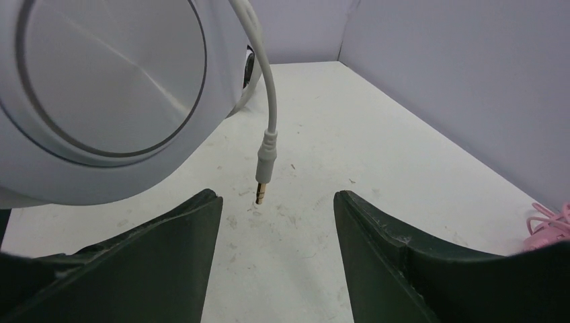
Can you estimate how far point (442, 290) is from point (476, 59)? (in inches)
Somewhere around 24.1 inches.

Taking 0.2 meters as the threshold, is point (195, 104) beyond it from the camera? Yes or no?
No

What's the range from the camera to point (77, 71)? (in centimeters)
Maybe 5.2 centimeters.

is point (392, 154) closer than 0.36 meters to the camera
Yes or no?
No

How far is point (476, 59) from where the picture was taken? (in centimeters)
It's 52.7 centimeters away.

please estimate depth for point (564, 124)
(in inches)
16.9 inches, roughly.

